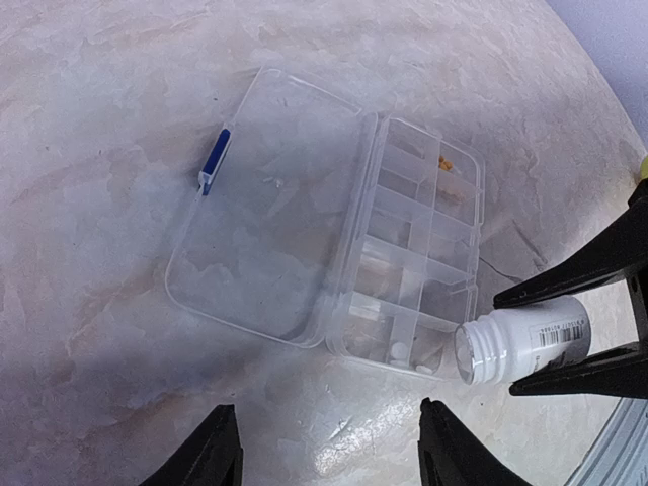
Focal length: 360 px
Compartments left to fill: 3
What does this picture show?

A robot gripper holds a small white bottle near a clear plastic compartment box on a pale, marbled surface.

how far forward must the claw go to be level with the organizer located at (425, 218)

~11.1 cm.

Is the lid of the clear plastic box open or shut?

It is open.

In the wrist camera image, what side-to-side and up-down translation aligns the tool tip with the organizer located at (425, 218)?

5.3 cm to the right / 1.7 cm up.

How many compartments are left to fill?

3 compartments

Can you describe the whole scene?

A clear plastic box with divided compartments lies on a pale, marbled surface, with a few small items inside it. On the right, black gripper fingers hold a white bottle with a barcode on its label. Two more dark fingertips reach in from the bottom edge.

